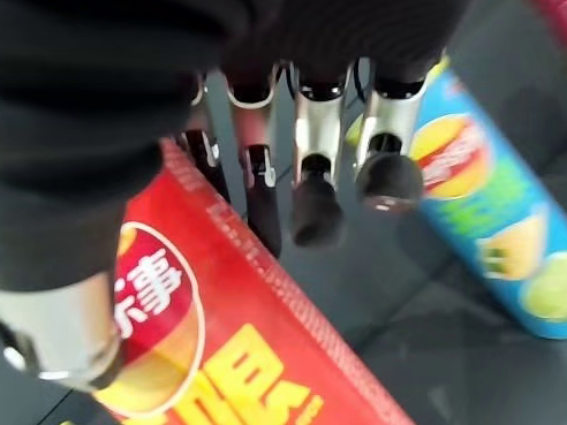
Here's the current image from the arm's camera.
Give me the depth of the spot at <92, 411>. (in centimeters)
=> Depth: 41.6 centimeters.
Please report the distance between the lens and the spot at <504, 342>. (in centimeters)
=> Looks like 28.4 centimeters.
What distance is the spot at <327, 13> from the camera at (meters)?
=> I'd estimate 0.064 meters.
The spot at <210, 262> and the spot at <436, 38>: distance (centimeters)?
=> That's roughly 7.4 centimeters.
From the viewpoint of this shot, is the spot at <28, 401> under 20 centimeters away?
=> no
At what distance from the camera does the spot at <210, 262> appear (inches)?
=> About 4.0 inches.
